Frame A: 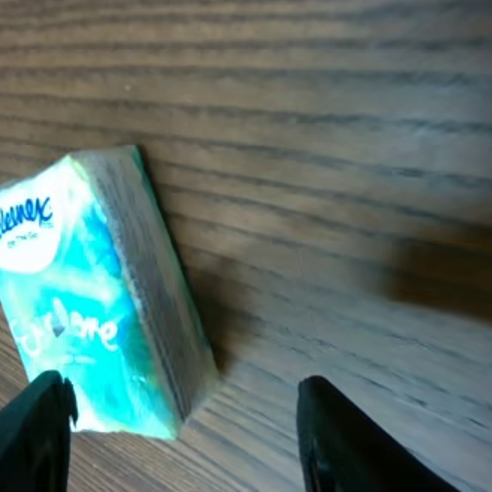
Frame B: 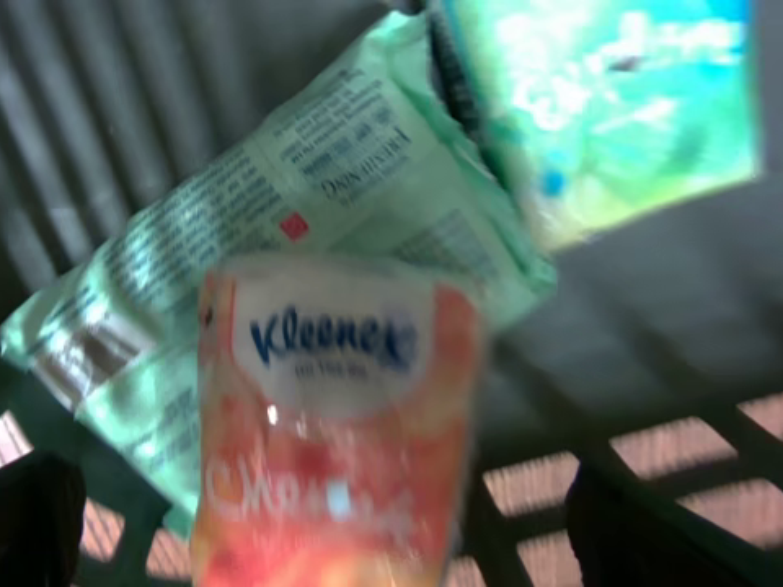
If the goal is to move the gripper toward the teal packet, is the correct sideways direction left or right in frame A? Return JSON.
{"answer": "left"}
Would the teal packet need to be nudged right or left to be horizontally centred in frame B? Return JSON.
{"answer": "left"}
